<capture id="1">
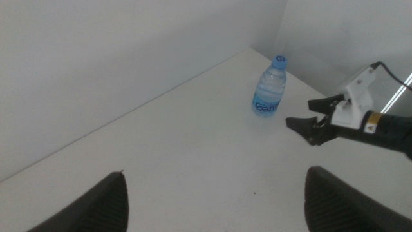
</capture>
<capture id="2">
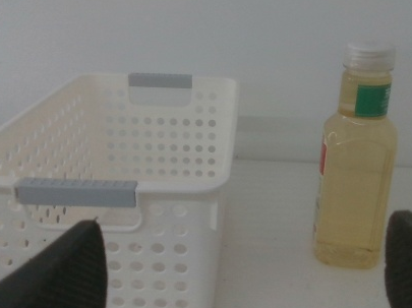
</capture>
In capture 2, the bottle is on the right.
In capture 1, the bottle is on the right.
